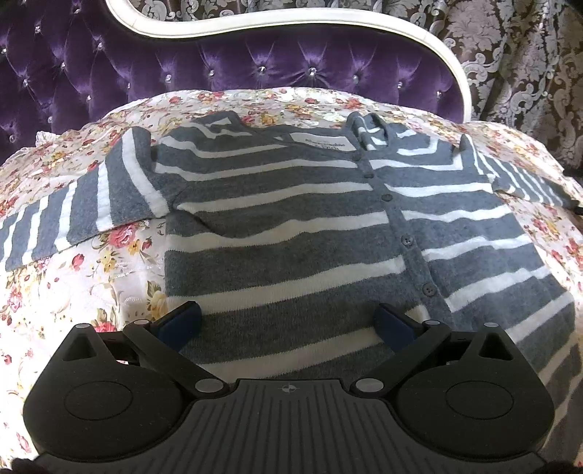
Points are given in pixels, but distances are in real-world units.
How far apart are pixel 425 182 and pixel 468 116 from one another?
483 mm

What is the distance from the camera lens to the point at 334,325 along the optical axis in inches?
5.23

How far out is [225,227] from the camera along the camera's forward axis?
6.58 inches

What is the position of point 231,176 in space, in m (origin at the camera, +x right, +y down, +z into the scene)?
(-0.044, -0.052, 0.206)

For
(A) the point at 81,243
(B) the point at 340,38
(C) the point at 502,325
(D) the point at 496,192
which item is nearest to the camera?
(C) the point at 502,325

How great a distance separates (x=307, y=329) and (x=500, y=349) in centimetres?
9.1

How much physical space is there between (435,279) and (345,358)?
0.077 metres

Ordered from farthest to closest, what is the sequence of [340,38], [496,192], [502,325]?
[340,38], [496,192], [502,325]

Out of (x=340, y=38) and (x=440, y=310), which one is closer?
(x=440, y=310)

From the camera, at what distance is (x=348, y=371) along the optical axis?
0.118m

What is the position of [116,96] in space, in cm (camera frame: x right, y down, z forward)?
(-35.1, -30.2, 41.3)

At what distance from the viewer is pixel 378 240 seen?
0.169 meters

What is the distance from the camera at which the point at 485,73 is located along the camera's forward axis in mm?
428

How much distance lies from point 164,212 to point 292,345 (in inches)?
4.79

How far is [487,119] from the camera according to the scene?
522 millimetres

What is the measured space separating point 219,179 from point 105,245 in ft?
0.331

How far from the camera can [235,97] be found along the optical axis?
1.378 feet

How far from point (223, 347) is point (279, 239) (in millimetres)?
72

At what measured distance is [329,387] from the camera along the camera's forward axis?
0.198 ft

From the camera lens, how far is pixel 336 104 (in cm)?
42.3

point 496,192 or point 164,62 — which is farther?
point 164,62

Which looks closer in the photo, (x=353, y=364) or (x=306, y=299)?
(x=353, y=364)

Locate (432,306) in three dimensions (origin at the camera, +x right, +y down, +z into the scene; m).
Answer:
(0.082, 0.036, 0.135)
